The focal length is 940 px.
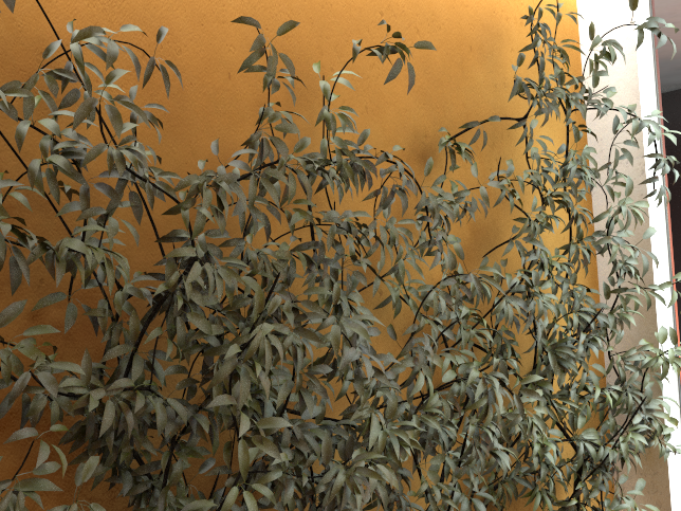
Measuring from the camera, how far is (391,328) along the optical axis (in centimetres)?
275

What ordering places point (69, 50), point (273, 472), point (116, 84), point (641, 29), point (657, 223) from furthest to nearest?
1. point (657, 223)
2. point (641, 29)
3. point (116, 84)
4. point (69, 50)
5. point (273, 472)

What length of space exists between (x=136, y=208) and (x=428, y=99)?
1.30m

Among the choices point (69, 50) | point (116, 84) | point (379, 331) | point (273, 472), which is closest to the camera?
point (273, 472)

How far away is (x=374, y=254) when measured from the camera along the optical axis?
115 inches

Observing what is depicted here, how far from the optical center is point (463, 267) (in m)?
3.19

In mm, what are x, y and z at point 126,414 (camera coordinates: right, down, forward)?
(-448, 333, 1980)

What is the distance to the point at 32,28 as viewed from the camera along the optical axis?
229 cm

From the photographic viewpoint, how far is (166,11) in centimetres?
253

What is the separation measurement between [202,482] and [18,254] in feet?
2.87

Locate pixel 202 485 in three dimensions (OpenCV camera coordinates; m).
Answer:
(-0.36, 0.61, 2.47)

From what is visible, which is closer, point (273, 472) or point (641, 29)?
point (273, 472)

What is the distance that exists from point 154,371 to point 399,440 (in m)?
0.60

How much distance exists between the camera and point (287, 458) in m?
2.03

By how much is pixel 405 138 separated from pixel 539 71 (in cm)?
52

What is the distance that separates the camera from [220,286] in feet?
7.13

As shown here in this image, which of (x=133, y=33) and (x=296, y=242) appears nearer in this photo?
(x=133, y=33)

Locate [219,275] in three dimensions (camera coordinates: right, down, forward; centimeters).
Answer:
(-28, 5, 219)

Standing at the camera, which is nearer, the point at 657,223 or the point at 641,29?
the point at 641,29

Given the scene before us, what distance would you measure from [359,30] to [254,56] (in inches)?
29.5

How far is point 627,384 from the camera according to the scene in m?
3.21

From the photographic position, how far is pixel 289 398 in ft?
7.44

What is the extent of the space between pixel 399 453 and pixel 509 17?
6.15ft
